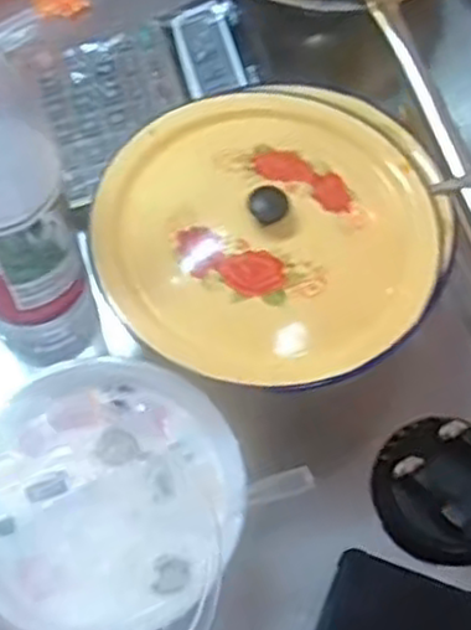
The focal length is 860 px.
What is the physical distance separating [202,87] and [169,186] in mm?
146

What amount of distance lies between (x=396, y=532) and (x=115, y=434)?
158 millimetres

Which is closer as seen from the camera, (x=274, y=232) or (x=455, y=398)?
(x=274, y=232)

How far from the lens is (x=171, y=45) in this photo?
0.572 metres

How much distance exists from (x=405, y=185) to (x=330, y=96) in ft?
0.224

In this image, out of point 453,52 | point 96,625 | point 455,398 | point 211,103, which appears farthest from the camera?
point 453,52

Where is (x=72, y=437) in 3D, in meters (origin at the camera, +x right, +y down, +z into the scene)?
(-0.082, 0.062, 0.431)

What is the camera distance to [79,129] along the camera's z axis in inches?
21.57

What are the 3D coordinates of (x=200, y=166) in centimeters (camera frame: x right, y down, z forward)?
(-1.8, -7.5, 44.7)

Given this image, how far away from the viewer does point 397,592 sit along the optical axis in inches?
16.91

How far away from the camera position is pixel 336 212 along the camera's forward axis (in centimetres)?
43.6

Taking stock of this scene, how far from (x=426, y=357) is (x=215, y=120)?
0.685 feet

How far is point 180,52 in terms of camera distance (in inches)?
22.37

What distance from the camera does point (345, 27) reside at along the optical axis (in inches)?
24.76

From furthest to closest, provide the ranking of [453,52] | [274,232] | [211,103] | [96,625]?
[453,52] → [211,103] → [274,232] → [96,625]

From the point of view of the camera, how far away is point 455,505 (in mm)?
446

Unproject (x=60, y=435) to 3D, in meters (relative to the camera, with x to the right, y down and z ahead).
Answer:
(-0.088, 0.061, 0.431)

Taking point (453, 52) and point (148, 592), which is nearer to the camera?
point (148, 592)

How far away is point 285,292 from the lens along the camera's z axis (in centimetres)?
41.3

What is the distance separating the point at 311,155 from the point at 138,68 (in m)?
0.165

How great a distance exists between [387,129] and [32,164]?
0.189 meters

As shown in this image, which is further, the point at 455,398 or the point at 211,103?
the point at 455,398

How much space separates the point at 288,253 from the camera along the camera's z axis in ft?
1.382
